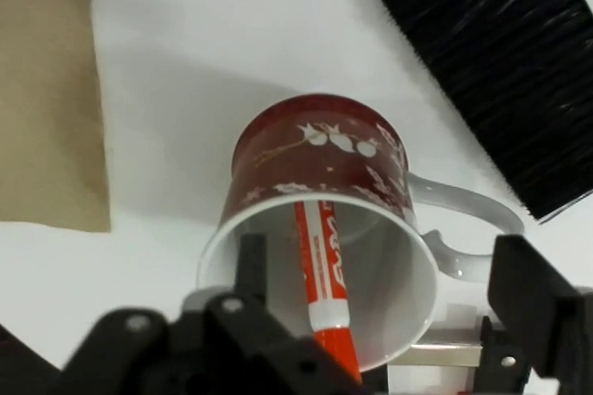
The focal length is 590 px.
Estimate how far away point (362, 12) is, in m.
0.26
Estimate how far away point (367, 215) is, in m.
0.31
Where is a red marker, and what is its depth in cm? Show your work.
Pixel: (323, 264)
Opposite edges: (307, 294), (345, 288)
Span in the image = sqrt((345 - 307)^2 + (294 - 288)^2) = 38 px
Physical span: about 1.6 cm
Distance from the camera = focal length * physical span / span in the image = 590 * 1.6 / 38 = 24.8 cm
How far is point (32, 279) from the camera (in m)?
0.36
